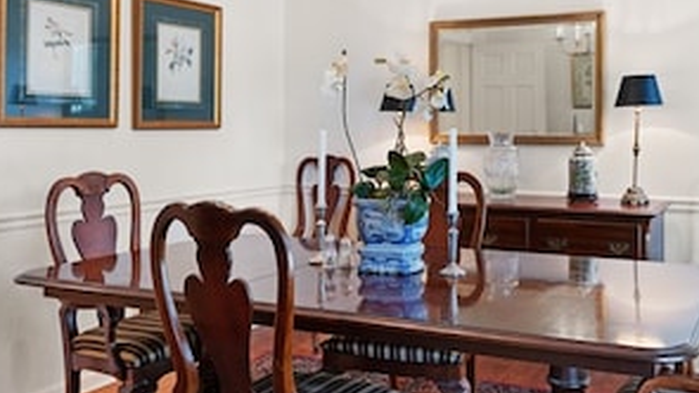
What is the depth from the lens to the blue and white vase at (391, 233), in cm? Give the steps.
Edges: (387, 199), (387, 276)
Actual size across the line of sight ≈ 23.7 cm
Apparent size = 276 - 199 = 77 px
Focal length ≈ 780 px
Distance = focal length * actual size / apparent size = 780 * 23.7 / 77 = 240.1 cm
